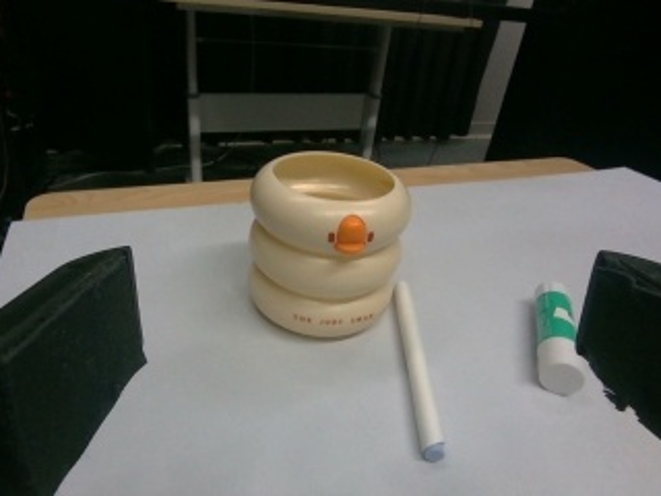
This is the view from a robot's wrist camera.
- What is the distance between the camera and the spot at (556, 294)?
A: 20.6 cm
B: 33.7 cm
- B
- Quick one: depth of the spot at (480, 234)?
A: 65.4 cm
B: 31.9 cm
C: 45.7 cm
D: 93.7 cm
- C
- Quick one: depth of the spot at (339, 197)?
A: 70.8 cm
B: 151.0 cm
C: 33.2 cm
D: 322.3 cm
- C
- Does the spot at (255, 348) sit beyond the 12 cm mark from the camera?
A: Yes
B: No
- A
